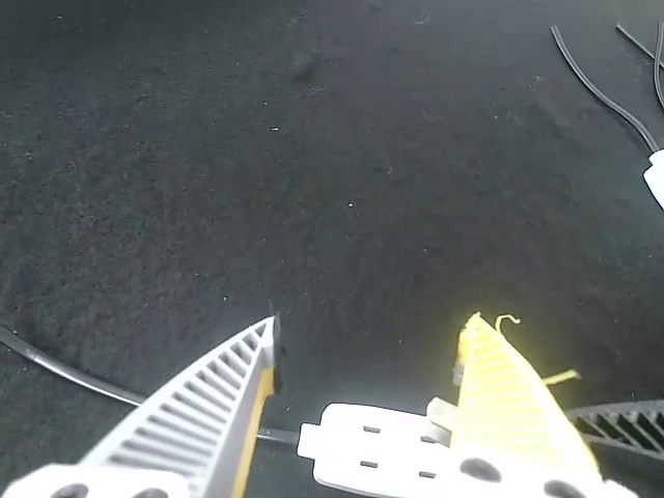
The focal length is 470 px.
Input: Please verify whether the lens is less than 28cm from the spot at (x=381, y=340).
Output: yep
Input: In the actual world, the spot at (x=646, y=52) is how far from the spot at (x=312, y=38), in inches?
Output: 9.8in
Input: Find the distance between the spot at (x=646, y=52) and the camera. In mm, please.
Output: 347mm
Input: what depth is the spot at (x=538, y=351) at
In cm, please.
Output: 21.9cm
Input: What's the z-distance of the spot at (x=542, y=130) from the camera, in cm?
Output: 29.2cm
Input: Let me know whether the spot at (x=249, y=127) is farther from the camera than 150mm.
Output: yep
